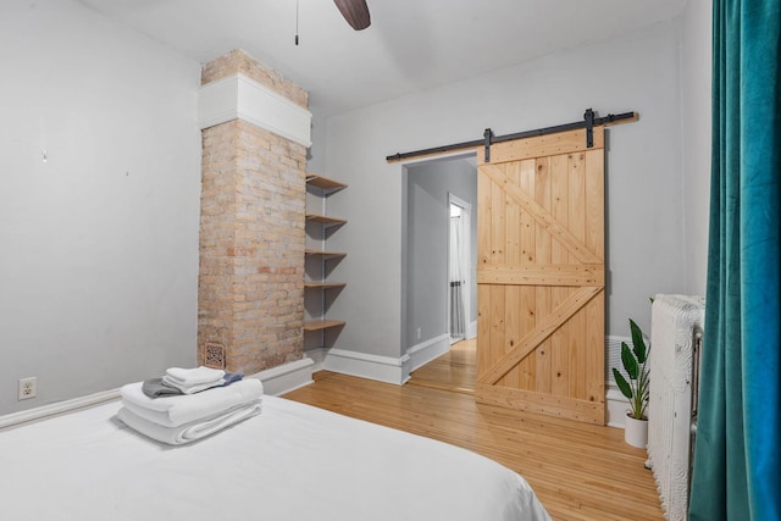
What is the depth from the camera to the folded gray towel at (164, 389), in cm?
129.4
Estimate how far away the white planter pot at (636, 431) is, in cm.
240.0
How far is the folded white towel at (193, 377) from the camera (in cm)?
137.6
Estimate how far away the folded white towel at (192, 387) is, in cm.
134.6
